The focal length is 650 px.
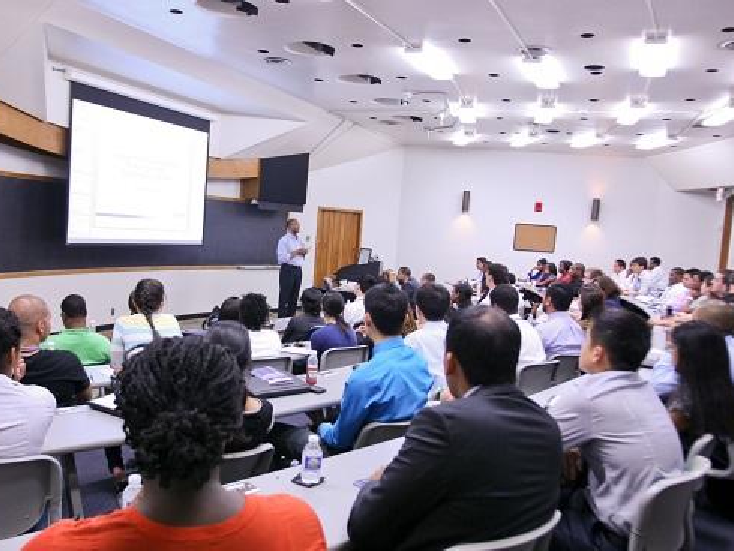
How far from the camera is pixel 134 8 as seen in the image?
267 inches

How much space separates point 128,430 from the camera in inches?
45.2

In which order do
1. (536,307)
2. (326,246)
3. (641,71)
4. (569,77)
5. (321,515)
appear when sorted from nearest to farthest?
(321,515) → (641,71) → (569,77) → (536,307) → (326,246)

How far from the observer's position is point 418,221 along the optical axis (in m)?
17.0

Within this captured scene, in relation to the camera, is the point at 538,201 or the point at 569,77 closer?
the point at 569,77

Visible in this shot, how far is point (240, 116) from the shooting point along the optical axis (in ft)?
38.8

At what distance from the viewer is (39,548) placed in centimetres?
111

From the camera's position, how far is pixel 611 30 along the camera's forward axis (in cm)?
667

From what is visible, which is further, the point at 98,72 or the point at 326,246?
the point at 326,246

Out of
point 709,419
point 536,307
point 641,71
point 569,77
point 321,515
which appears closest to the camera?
point 321,515

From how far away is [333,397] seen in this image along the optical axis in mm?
3556

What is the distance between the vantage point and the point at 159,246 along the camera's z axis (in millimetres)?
10204

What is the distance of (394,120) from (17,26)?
7954 millimetres

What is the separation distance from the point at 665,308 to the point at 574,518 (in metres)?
7.83

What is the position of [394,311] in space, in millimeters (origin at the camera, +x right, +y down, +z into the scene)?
(129, 178, 3234)

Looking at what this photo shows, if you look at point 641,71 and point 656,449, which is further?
point 641,71

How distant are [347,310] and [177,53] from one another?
4.56m

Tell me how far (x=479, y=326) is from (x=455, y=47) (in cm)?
632

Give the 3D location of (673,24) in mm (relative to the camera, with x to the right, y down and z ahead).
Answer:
(2892, -2379, 6380)

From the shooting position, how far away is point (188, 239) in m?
10.3

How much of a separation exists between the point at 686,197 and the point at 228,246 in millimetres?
11212

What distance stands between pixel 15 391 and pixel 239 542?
1528mm

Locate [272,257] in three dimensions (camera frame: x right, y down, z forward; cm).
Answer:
(-189, -36, 1285)
